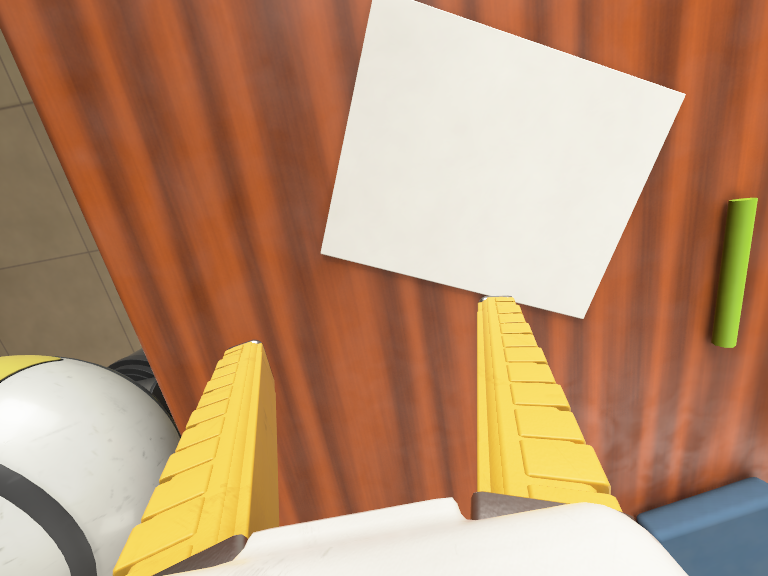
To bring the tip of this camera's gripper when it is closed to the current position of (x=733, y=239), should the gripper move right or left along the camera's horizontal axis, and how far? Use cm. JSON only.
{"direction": "right", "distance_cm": 31.8}

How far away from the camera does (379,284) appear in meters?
0.264

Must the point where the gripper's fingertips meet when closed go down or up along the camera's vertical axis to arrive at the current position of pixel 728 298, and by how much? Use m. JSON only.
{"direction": "up", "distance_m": 0.020}

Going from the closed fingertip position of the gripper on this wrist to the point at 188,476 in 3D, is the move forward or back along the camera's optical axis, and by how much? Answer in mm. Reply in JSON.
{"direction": "back", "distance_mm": 94}

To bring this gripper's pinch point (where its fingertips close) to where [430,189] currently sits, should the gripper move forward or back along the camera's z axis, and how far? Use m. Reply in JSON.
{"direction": "forward", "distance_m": 0.076}

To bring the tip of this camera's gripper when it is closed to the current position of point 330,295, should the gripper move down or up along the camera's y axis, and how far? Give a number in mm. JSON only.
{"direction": "up", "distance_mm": 23}

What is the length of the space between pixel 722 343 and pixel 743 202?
134 millimetres

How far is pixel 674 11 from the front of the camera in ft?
0.714

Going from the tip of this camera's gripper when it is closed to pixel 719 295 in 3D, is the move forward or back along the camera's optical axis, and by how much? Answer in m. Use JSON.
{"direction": "forward", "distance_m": 0.107}

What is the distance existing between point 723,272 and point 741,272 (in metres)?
0.010

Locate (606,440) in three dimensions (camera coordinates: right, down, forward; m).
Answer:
(0.250, 0.171, 0.318)

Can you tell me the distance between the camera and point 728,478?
33.9cm

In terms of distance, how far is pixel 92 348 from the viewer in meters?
1.058

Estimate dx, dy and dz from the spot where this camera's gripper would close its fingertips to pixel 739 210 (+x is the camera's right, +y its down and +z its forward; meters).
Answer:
(0.314, -0.097, 0.081)

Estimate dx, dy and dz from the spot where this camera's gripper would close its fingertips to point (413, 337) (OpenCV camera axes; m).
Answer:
(0.035, 0.018, 0.113)

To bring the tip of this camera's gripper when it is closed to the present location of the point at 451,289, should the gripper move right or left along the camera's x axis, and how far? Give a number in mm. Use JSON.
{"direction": "right", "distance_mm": 70}

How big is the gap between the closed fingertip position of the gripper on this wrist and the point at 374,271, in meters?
0.106

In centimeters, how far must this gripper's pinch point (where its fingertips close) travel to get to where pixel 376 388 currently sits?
14.6

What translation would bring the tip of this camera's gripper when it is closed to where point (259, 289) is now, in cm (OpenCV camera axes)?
(-10.9, -2.9, 9.6)

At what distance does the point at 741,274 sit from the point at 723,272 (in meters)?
0.011
